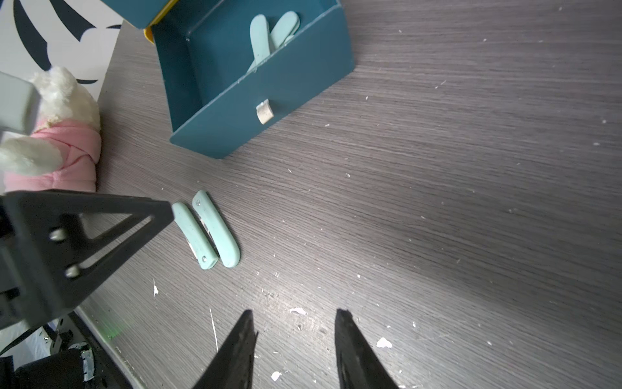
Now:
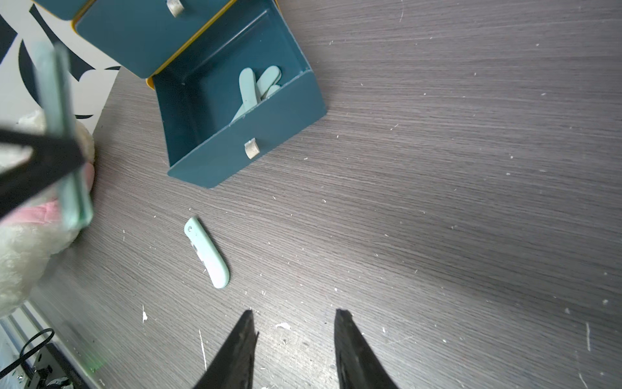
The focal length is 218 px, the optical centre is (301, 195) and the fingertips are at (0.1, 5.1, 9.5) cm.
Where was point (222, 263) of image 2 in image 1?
[232, 241]
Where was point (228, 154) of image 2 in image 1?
[237, 118]
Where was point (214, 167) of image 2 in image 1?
[222, 133]
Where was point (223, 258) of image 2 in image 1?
[233, 235]
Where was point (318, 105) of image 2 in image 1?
[345, 56]
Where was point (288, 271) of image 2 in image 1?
[305, 252]
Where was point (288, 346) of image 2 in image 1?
[303, 332]
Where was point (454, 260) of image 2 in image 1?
[510, 250]
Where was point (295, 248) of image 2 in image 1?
[313, 228]
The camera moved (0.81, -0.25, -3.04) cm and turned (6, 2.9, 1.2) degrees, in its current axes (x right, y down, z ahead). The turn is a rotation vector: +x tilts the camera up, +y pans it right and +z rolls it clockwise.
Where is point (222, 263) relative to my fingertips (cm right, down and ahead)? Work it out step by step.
In image 1: (232, 241)
Lens distortion: small
With the camera's turn undone = (232, 241) rotated by (-6, -2.9, -1.2) degrees = (219, 268)
Disparity in y = 268 − 263 = 5 px, too small to triangulate
Depth by eye ≈ 26.0 cm
Right of the camera ≈ -9.4 cm
Down from the camera ≈ 7.6 cm
From the fingertips = (right, down, depth) − fingertips = (-9.4, 7.6, 26.0) − (0.1, 5.1, 9.5) = (-9.5, 2.5, 16.5) cm
Between the fingers? no
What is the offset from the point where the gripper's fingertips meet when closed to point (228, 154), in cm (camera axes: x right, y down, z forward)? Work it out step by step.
In image 1: (237, 118)
Lens distortion: small, but non-square pixels can throw off triangulation
Depth by eye ≈ 25.0 cm
Right of the camera ≈ -8.3 cm
Down from the camera ≈ -4.4 cm
From the fingertips = (right, down, depth) − fingertips = (-8.3, -4.4, 25.0) − (0.1, 5.1, 9.5) = (-8.4, -9.5, 15.5) cm
Between the fingers? no
